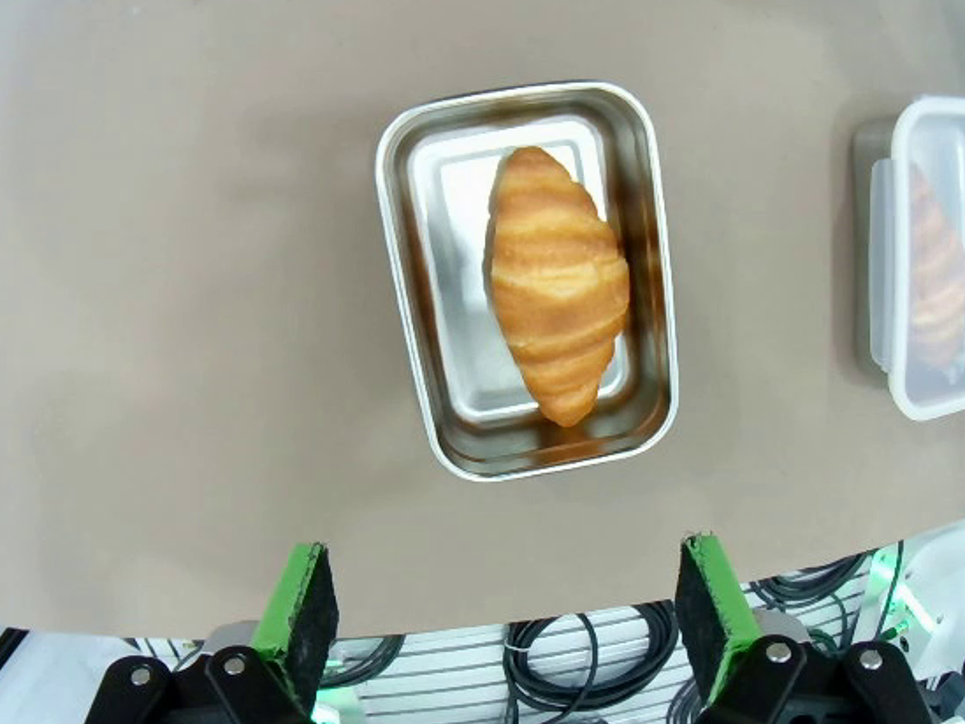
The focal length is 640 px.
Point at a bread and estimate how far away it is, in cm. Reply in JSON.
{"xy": [558, 266], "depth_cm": 29.3}
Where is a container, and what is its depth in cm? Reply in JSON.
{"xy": [944, 173], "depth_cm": 33.2}
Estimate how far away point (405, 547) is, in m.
0.393
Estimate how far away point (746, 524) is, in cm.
40.9
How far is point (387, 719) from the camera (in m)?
0.626
